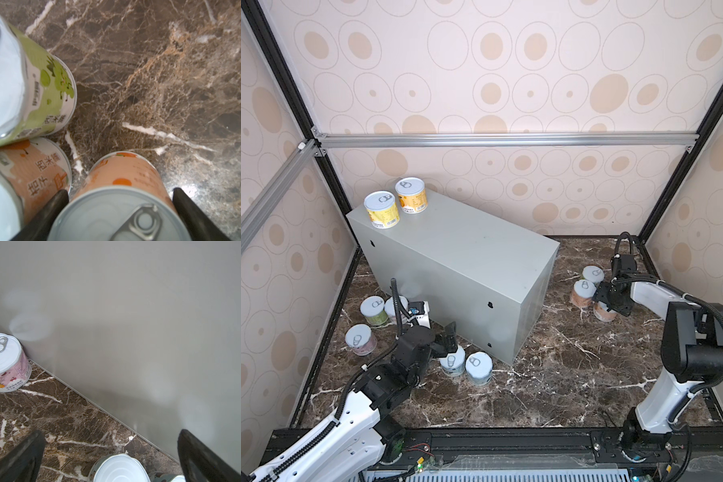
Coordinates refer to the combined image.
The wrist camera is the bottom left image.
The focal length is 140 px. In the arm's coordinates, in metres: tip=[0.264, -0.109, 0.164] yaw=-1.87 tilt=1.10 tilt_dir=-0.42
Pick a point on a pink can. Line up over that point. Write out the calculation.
Pink can: pixel (2, 370)
Spot straight below the gripper: (86, 454)
Error right in the image ≈ -0.138 m
Error up in the image ≈ 0.095 m
Image right, in the arm's axes = (cos(yaw), sin(yaw)) = (cos(-1.87), sin(-1.87)) = (-0.295, -0.956)
Image up, in the arm's axes = (-sin(yaw), cos(yaw)) = (0.956, -0.295)
Move = error right × image right + error up × image up = -0.138 × (-0.295, -0.956) + 0.095 × (0.956, -0.295) = (0.132, 0.104) m
Target = tip + move = (0.264, -0.109) + (0.132, 0.104) = (0.396, -0.005) m
Length of the move = √(0.132² + 0.104²) = 0.168 m
Lined up before the move (within 0.02 m)? 0.168 ≥ 0.02, so no
